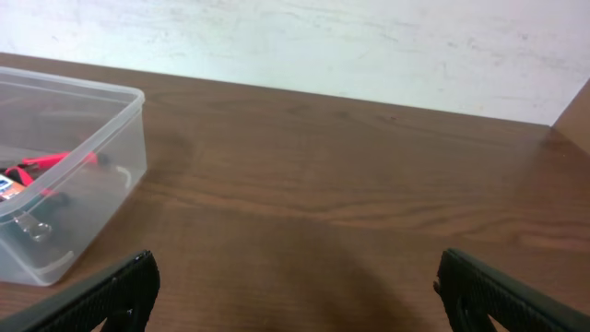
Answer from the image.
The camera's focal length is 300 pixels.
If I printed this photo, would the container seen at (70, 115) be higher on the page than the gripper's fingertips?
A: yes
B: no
A: yes
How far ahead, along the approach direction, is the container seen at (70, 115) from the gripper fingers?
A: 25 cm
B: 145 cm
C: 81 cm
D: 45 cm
A: 25 cm
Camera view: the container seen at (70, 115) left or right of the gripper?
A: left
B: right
A: left
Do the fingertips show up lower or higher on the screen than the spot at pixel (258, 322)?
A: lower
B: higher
B: higher
